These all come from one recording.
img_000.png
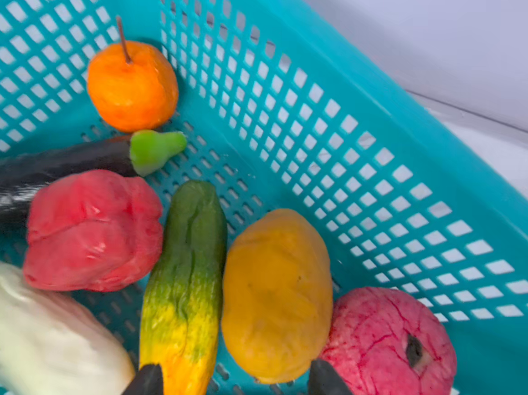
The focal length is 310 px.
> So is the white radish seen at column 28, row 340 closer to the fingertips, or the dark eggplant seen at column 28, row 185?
white radish
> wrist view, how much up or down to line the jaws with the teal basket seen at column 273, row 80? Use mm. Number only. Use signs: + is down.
-68
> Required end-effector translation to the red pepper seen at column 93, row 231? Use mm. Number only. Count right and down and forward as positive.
[-66, -9, 67]
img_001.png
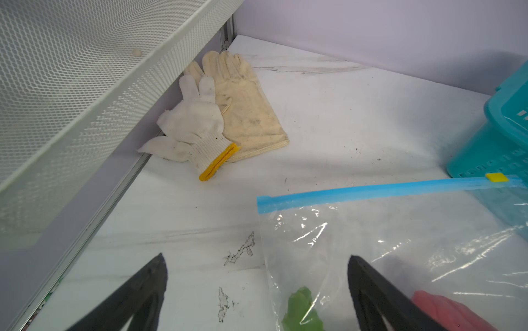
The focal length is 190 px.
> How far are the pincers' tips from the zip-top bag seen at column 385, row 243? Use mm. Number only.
214
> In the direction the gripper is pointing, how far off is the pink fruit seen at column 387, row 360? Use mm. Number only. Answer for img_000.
34
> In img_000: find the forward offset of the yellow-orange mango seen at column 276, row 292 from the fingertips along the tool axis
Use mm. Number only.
46
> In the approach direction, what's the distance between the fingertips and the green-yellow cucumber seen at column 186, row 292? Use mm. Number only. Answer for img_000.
55
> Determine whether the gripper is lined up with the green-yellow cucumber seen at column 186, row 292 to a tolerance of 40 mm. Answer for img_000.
Yes.
